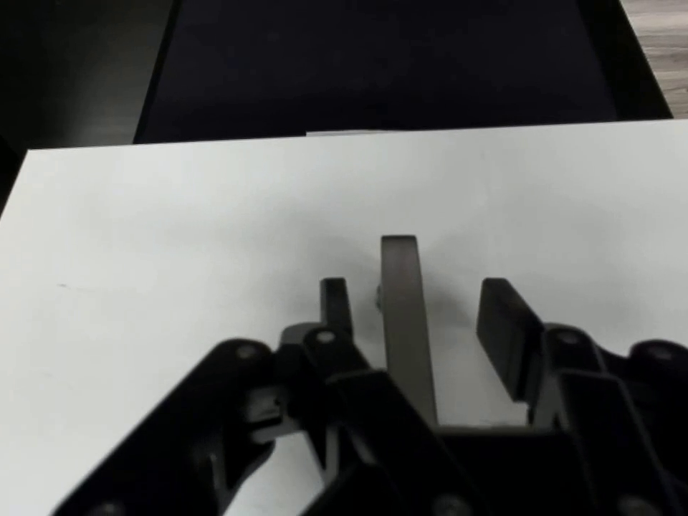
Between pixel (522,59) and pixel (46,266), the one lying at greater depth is pixel (522,59).
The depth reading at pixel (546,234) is 219 mm.
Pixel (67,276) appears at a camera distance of 218 mm.
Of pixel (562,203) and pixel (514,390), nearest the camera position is pixel (514,390).
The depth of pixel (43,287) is 215 mm.
